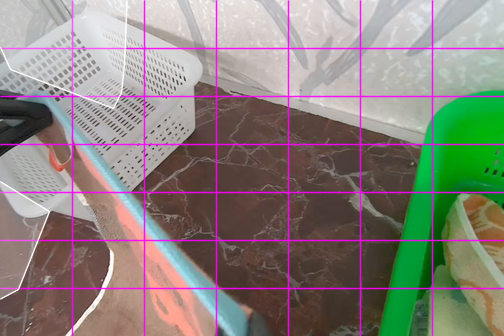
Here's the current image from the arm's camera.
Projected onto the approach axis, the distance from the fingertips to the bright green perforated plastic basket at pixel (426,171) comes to 15.8 cm.
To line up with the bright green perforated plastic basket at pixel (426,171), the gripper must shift right.
